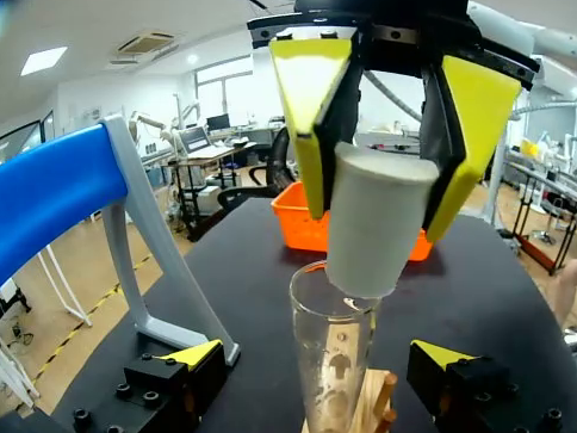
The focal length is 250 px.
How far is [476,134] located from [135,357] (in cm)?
38.7

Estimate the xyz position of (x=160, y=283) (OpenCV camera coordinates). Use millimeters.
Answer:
(-230, 109, 397)

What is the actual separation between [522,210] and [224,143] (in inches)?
152.70

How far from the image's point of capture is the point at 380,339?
0.853 ft

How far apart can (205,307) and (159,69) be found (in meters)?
5.91

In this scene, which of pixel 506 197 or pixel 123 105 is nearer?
pixel 506 197

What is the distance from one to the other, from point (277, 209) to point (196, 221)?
1.97 meters

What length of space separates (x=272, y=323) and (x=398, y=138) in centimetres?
231.3

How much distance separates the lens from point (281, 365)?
242mm

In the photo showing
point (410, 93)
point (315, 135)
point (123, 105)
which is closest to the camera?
point (315, 135)

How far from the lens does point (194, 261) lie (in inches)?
17.88

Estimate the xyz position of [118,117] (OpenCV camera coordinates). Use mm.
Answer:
(-148, -91, 172)

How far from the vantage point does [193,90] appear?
5.76m

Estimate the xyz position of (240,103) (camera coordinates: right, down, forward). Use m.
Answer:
(-1.175, -2.692, 5.501)

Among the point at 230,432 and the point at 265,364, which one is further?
the point at 265,364

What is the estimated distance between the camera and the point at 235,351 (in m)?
0.25

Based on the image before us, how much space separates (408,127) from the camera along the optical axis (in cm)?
446.0

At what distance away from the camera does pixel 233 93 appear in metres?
5.46

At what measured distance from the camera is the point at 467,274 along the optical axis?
1.138 feet

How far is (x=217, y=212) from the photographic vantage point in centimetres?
257.4

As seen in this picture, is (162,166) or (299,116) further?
(162,166)

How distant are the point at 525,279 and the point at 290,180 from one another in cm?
144.8

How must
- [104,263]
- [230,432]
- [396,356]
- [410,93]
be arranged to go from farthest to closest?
[410,93], [104,263], [396,356], [230,432]
